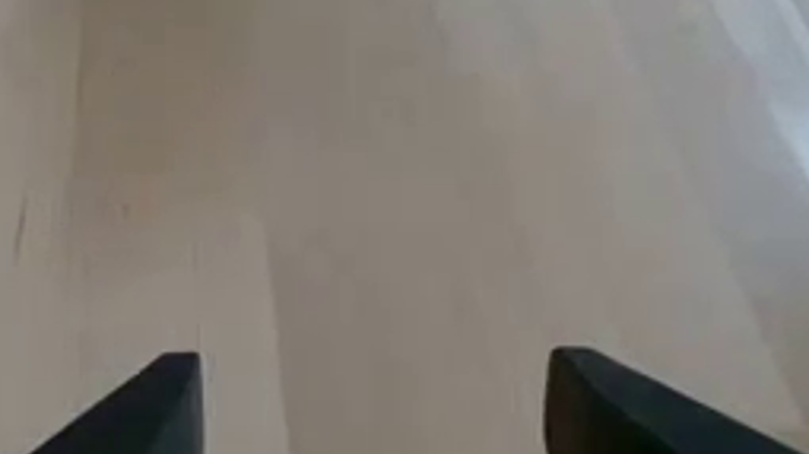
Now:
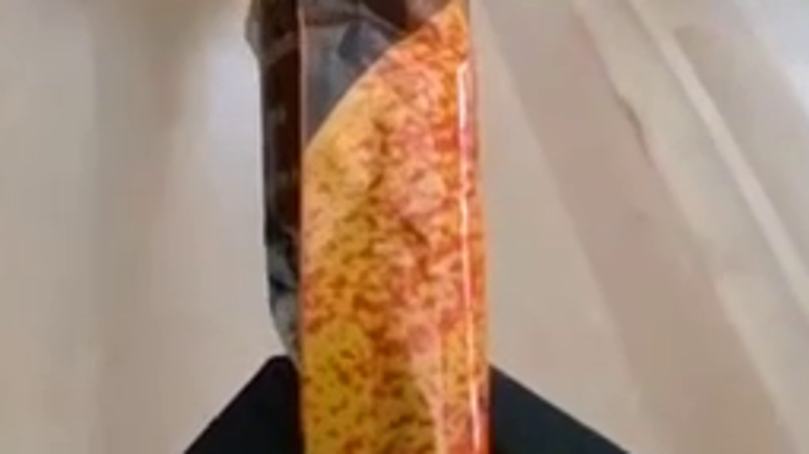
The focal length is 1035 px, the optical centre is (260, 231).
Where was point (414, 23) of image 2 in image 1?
moved
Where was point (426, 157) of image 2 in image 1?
moved
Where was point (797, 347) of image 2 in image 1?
out of view
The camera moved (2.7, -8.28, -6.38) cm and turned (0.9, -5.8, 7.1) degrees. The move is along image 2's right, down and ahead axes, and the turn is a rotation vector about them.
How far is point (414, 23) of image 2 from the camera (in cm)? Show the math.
Match in image 1: it moved, so can't triangulate
Depth by eye ≈ 9.4 cm
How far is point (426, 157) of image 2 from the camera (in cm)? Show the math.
Match in image 1: it moved, so can't triangulate
Depth by eye ≈ 9.0 cm
